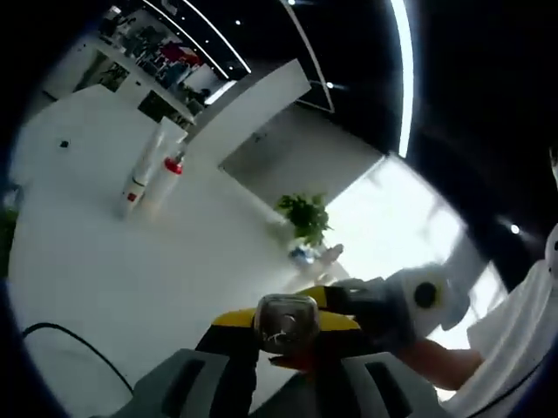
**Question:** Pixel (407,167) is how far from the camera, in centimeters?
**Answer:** 223.8 centimeters.

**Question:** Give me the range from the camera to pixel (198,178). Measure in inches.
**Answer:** 27.4 inches.

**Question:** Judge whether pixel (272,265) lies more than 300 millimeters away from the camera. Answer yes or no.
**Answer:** Yes.

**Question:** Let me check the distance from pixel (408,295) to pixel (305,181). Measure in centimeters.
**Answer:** 268.5 centimeters.

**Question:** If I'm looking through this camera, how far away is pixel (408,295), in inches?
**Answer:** 5.2 inches.

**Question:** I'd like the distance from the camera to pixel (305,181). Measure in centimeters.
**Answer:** 270.6 centimeters.

